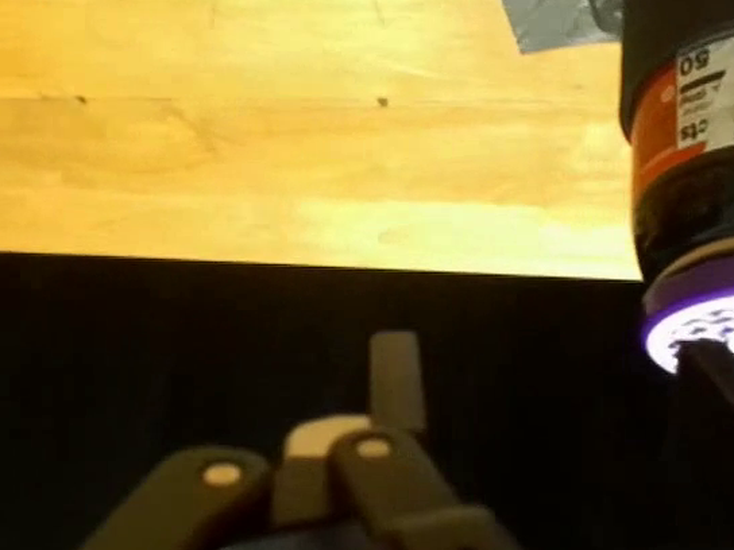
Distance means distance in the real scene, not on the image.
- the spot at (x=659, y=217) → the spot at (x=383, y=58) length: 17.0 centimetres
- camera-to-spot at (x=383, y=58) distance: 38.6 centimetres
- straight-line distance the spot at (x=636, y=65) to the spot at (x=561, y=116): 13.0 centimetres
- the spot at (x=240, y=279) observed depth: 83.7 centimetres
